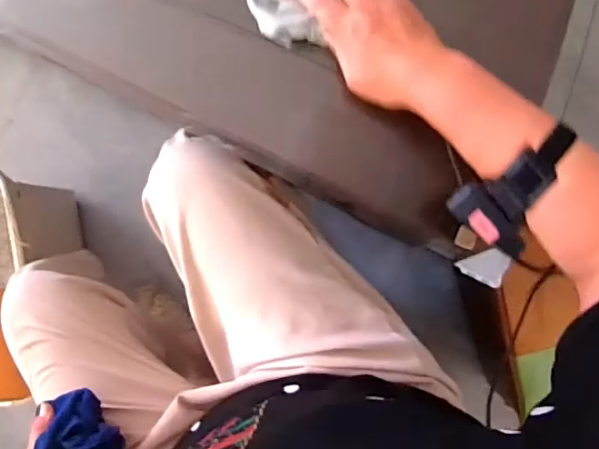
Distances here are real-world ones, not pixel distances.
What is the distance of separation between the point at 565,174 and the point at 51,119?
3.079 feet

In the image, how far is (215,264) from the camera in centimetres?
54.3

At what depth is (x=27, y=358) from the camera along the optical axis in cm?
57.8

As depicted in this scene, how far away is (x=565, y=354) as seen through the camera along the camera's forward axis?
59.0 cm

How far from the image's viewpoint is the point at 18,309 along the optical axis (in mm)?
587

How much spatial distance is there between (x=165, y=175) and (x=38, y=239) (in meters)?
0.39

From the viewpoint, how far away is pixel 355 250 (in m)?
0.99

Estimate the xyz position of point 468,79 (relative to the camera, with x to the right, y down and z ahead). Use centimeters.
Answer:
(13.5, -10.8, 41.5)

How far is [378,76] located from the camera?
1.462 feet

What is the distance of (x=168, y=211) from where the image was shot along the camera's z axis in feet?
1.81

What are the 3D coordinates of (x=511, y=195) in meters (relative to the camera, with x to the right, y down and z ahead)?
(0.164, -0.016, 0.411)

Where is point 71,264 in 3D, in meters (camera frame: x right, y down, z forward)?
(-0.355, 0.072, 0.834)

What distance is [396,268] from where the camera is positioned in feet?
3.21

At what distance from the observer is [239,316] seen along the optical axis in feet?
1.84
